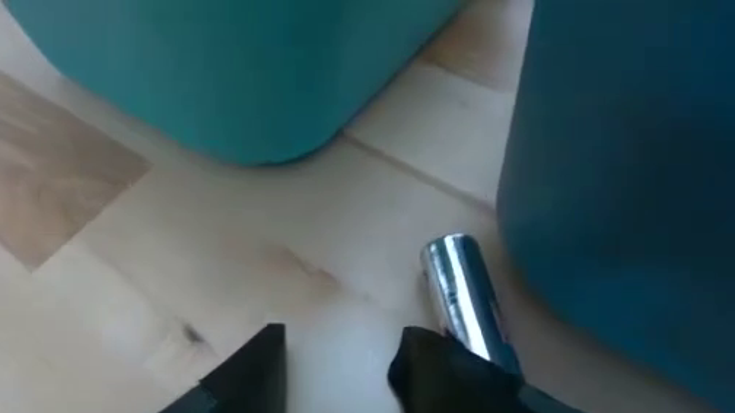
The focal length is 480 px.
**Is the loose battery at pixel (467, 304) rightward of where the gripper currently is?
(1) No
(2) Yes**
2

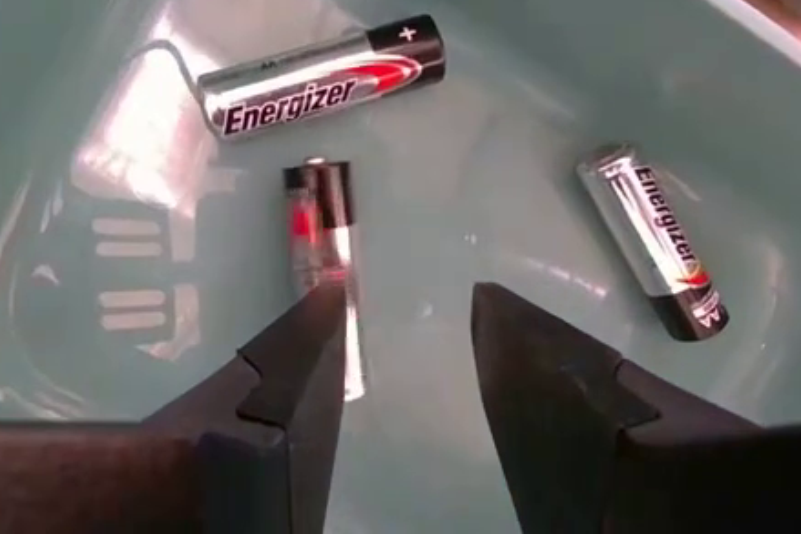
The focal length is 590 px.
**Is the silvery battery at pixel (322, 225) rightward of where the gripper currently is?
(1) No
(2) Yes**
1

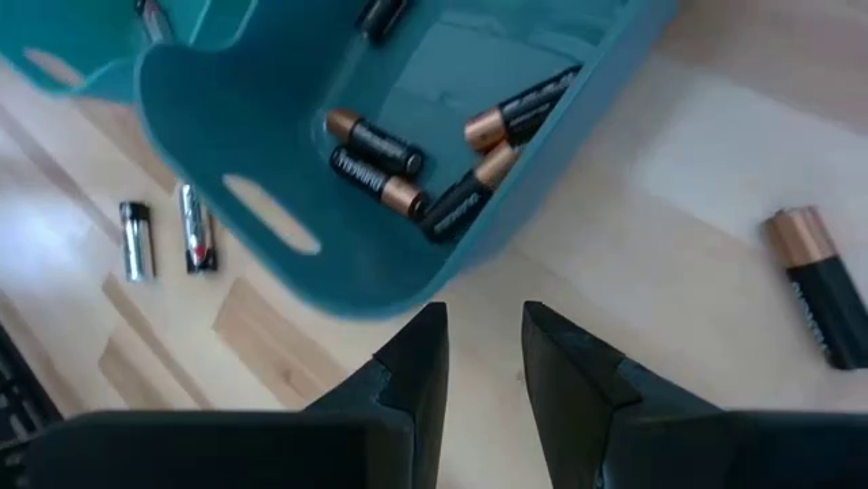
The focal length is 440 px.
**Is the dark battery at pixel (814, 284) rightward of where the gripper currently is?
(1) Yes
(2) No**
1

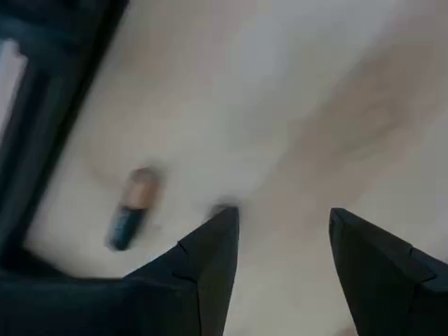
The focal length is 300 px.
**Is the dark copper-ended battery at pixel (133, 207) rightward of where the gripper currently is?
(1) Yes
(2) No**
2

